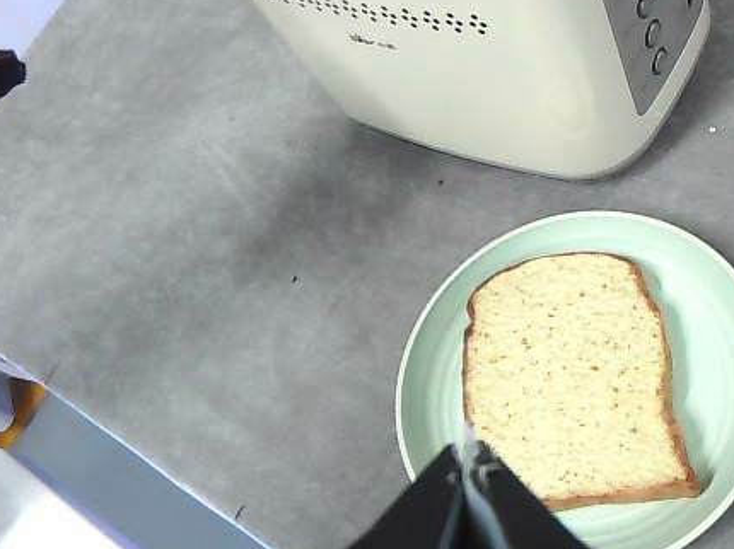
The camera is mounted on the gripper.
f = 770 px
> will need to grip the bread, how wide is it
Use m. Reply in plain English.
The bread has a width of 0.112 m.
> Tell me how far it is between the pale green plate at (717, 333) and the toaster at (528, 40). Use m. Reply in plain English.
The pale green plate at (717, 333) and the toaster at (528, 40) sit about 0.177 m from each other.
